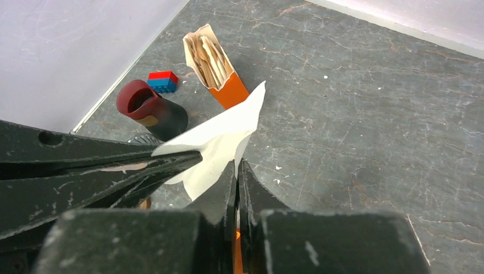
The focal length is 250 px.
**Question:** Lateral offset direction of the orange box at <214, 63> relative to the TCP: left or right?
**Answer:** Left

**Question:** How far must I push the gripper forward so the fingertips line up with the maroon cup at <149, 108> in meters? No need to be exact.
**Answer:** 0.24 metres

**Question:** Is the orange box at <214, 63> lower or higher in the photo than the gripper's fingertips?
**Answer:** Higher

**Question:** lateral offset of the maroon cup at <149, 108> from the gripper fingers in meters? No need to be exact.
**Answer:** Left: 0.16 metres

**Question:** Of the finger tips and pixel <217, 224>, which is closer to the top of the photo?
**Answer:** The finger tips

